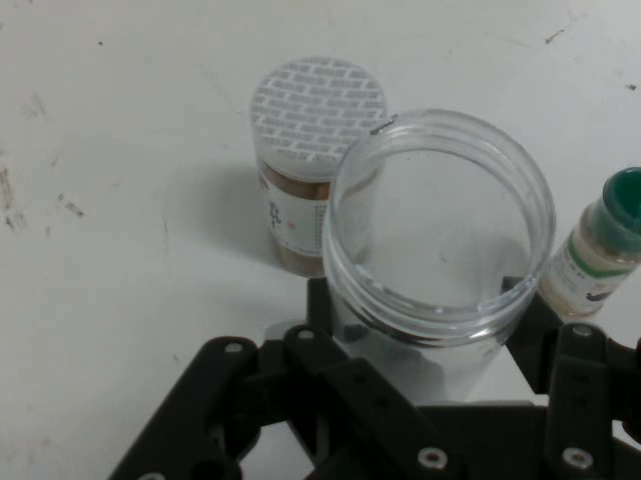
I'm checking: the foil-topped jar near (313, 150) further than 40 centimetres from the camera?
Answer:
nope
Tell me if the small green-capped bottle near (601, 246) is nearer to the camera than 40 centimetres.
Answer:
yep
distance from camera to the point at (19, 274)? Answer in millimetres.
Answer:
about 371 millimetres
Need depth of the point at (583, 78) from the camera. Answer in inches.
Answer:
about 17.6 inches
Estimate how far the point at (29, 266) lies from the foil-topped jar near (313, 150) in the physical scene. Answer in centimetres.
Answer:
about 21.1 centimetres
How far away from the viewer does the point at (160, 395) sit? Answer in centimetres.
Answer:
about 33.5 centimetres
